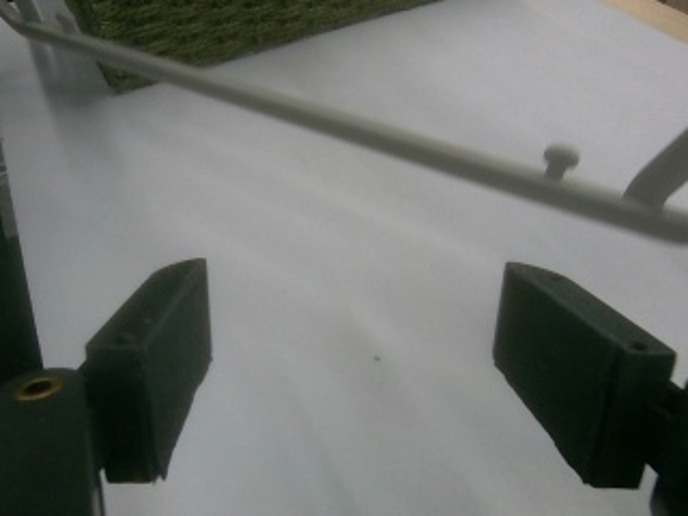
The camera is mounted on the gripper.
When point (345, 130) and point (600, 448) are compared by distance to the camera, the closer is point (600, 448).
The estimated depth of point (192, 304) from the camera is 0.089 m.
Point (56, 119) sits 0.305 m from the camera.
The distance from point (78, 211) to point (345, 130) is 0.167 m.
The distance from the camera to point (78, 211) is 0.255 m.
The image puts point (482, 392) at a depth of 0.203 m.
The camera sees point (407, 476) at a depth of 0.181 m.
